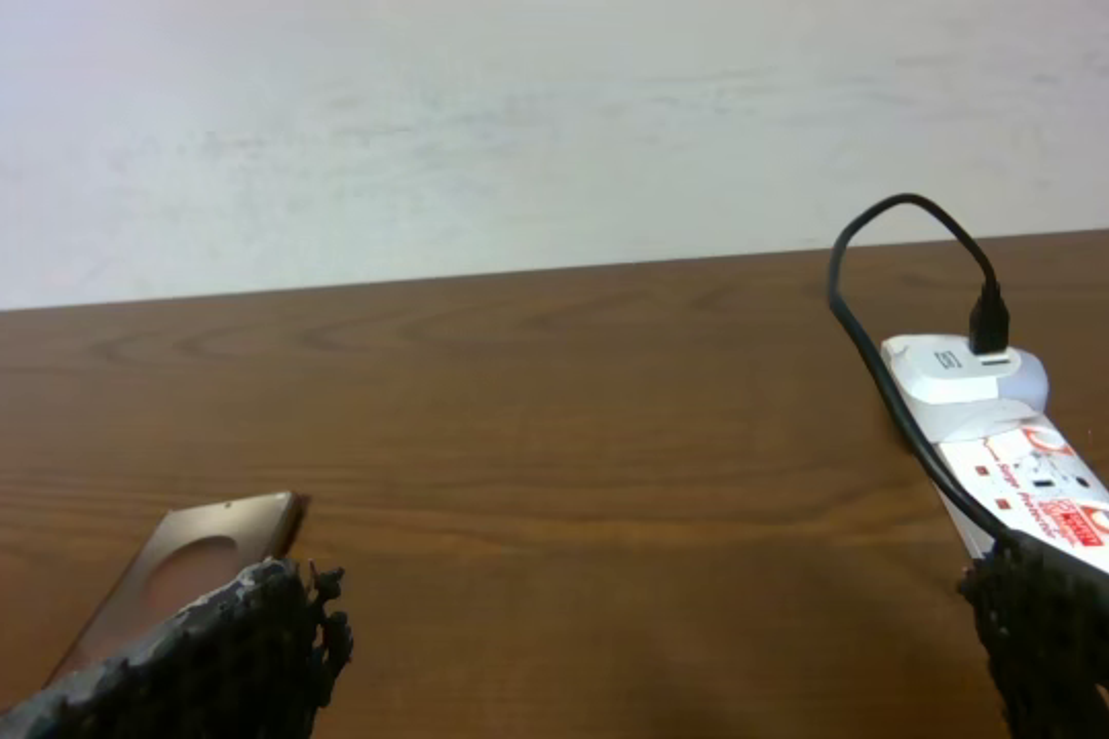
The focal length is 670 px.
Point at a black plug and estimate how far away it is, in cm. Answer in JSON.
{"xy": [990, 319], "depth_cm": 32.0}
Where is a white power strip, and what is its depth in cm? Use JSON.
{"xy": [976, 397], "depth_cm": 31.0}
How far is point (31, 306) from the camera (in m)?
0.68
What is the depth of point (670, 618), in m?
0.28
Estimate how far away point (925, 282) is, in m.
0.52
